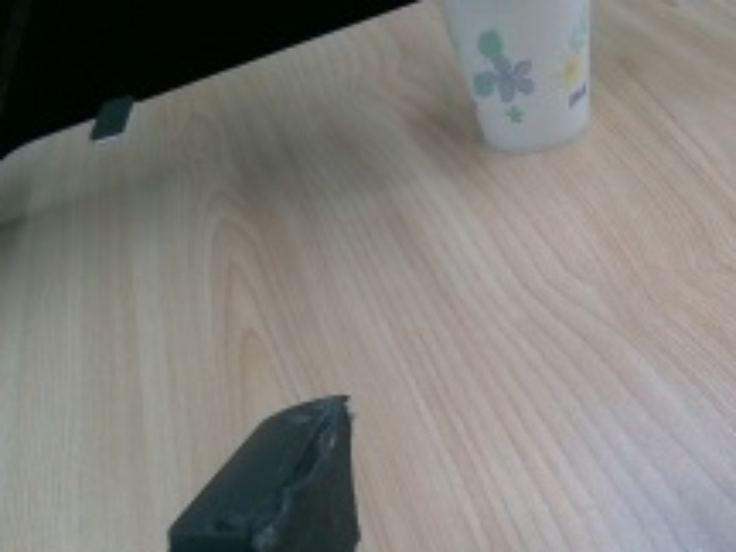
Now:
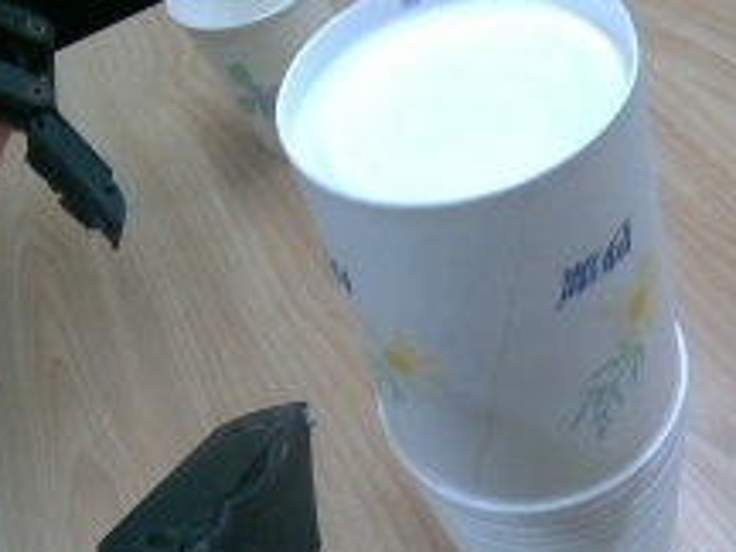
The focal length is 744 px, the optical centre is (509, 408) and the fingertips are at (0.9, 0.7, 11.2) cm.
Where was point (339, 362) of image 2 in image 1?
[585, 351]
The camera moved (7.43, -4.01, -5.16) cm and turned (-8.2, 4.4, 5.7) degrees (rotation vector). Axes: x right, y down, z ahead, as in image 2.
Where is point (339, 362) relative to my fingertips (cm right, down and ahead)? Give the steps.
Match in image 1: (585, 351)
Lens distortion: small
With the camera's turn undone = (585, 351) rotated by (8.2, -4.4, -5.7) degrees = (517, 238)
Parallax in x = 517 - 339 = 178 px
Pixels from centre = 517 - 509 = 8 px
Depth = (focal length * move right - pixels from centre * move ahead) / parallax = (744 * 7.43 - 8 * (-5.16)) / 178 = (5527.92 - (-41.28)) / 178 = 5569.2 / 178 = 31.3 cm
Right of the camera = (x - centre x) * depth / focal length = (339 - 509) * 31.3 / 744 = -7.2 cm
Down from the camera = (y - centre y) * depth / focal length = (362 - 408) * 31.3 / 744 = -1.9 cm
Offset = (right, down, depth) - fingertips = (-7.2, -1.9, 31.3) - (0.9, 0.7, 11.2) = (-8.1, -2.6, 20.1) cm
Would the fingertips close on that exact spot? no
